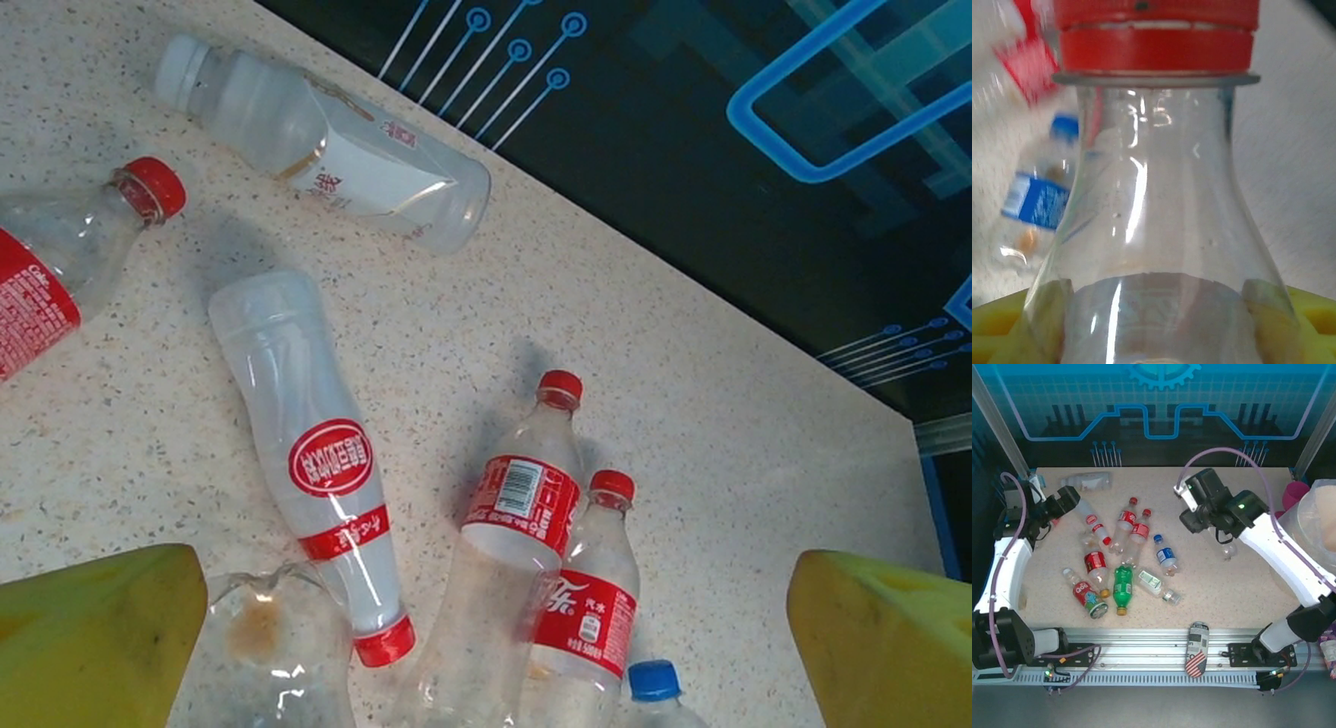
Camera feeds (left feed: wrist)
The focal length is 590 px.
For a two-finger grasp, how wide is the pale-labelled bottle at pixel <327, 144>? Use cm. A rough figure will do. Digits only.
6
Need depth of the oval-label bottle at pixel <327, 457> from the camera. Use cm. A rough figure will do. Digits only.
28
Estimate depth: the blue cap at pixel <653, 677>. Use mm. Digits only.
368
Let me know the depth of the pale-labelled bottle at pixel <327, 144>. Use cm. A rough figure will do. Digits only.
34
